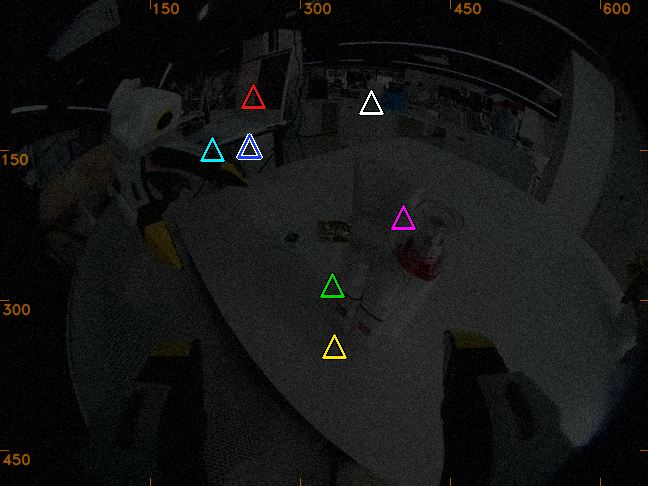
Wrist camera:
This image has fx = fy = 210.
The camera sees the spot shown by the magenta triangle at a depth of 151 millimeters.
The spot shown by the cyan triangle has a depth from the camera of 435 millimeters.
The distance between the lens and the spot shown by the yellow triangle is 222 millimeters.
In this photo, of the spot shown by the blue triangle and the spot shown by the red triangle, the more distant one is the spot shown by the blue triangle.
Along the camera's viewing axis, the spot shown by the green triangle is 291 millimeters out.
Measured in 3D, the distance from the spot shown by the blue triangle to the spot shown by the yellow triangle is 2057 millimeters.
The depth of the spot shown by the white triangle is 2384 millimeters.
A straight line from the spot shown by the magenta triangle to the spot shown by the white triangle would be 2970 millimeters long.
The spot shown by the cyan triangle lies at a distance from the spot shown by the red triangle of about 310 millimeters.
